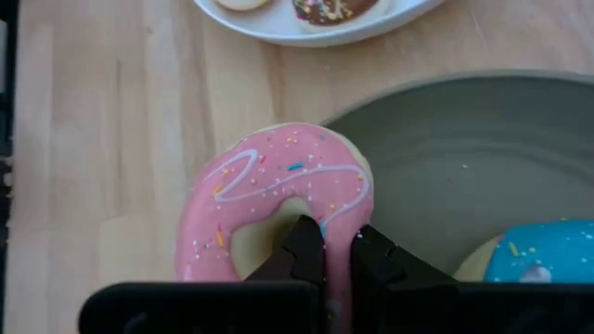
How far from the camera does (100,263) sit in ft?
0.606

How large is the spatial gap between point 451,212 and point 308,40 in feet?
0.310

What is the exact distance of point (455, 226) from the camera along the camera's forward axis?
4.49 inches

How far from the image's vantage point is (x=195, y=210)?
0.099 meters

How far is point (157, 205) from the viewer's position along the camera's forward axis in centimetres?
17.6

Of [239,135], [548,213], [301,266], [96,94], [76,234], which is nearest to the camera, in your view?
[301,266]

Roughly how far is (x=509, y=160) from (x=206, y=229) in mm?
109

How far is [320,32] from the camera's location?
0.457 ft

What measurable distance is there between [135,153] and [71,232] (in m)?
0.071

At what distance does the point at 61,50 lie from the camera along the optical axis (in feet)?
0.800

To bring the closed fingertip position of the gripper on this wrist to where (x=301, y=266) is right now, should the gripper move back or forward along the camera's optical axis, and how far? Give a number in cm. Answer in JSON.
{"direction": "back", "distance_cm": 4.6}

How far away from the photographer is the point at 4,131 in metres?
0.250

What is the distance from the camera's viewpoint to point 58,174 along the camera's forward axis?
0.709ft

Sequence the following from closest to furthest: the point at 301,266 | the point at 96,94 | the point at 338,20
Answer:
the point at 301,266, the point at 338,20, the point at 96,94

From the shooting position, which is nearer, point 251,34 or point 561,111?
point 561,111

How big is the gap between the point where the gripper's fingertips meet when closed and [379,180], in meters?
0.031

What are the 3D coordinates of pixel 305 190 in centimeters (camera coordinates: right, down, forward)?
(0.2, 0.7, 9.1)

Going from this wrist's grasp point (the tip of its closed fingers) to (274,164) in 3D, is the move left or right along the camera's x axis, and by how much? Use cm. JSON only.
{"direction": "left", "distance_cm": 1.8}

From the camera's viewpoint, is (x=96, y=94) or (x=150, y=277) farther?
(x=96, y=94)

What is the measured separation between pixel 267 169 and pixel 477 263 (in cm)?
7.8

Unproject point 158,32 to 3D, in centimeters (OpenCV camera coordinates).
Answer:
(-9.7, -9.4, 20.5)

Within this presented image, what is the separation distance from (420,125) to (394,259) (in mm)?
73

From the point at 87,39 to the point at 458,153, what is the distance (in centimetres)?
27.3

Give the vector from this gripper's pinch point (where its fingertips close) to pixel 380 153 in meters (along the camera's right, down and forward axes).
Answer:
(0.023, -0.025, 0.018)

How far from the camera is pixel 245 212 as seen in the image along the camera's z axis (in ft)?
0.311

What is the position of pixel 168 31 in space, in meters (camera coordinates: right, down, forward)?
(-0.088, -0.093, 0.202)

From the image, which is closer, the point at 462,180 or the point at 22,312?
the point at 462,180
